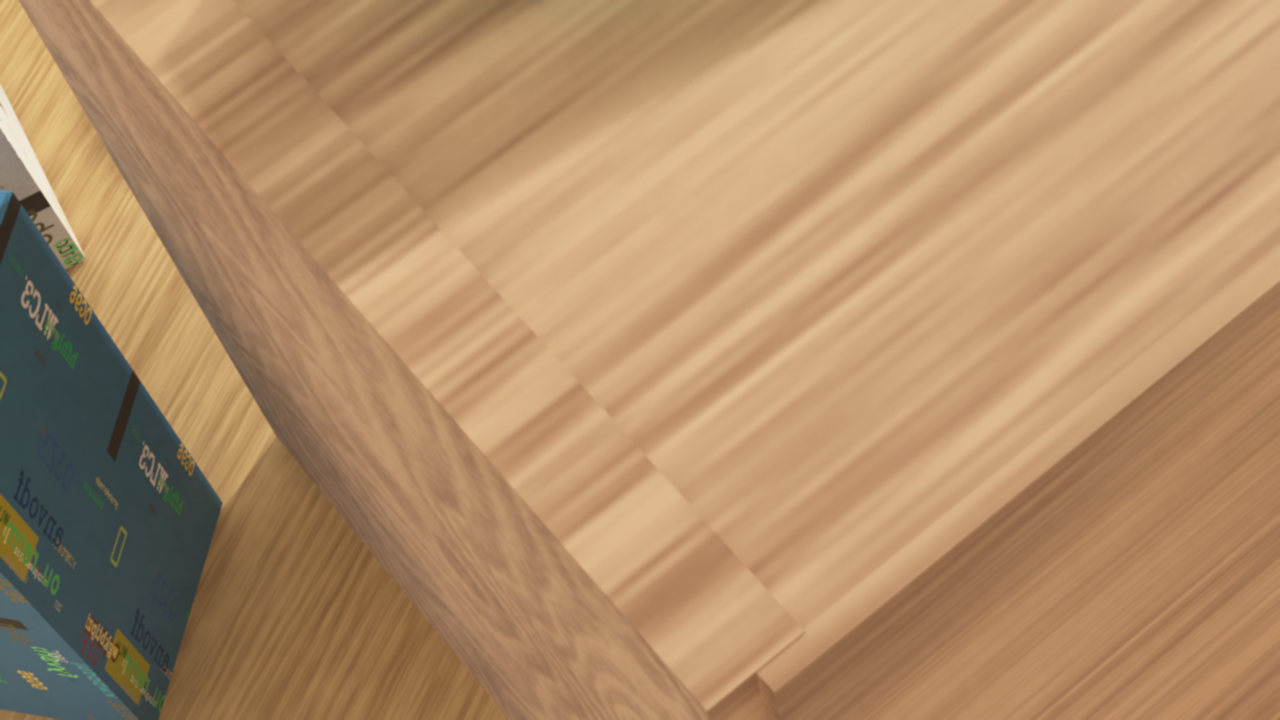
### How far is pixel 547,712 from where the picture was taken in cm? Round it. Answer in JSON.
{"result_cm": 49}

### How far does the camera sit from pixel 28,435 in cm? Round it. Answer in JSON.
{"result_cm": 50}

### Estimate how far from the lens pixel 39,195 is. Answer in cm. Round it. Answer in JSON.
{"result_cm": 62}

### Tell me the distance from the viewpoint to pixel 439,291. Answer in cm. Round it. Answer in JSON.
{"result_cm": 34}

### Estimate the distance that separates pixel 28,435 and pixel 26,191. Answer in cm. Round it. Answer in JSON.
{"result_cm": 13}

